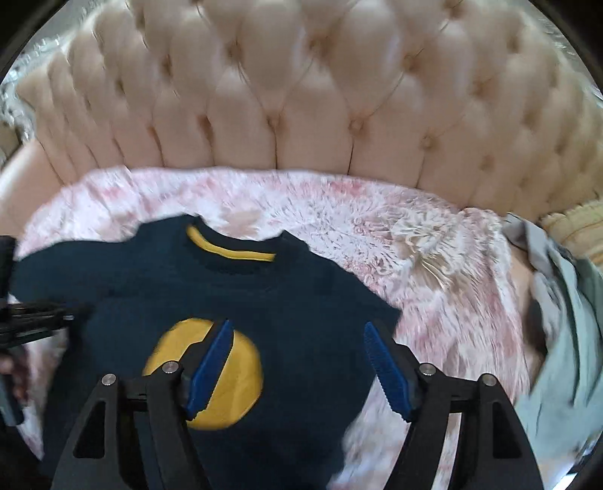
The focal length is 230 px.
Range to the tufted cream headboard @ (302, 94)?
Roughly 28.6 centimeters
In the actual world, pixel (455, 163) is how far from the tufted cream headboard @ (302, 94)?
Roughly 30.3 centimeters
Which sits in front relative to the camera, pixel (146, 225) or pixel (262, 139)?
Pixel (146, 225)
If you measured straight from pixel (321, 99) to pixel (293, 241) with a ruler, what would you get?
Roughly 23.9 centimeters
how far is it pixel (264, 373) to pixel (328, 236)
Roughly 16.3 centimeters
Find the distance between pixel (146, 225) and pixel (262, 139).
Roughly 22.9 centimeters
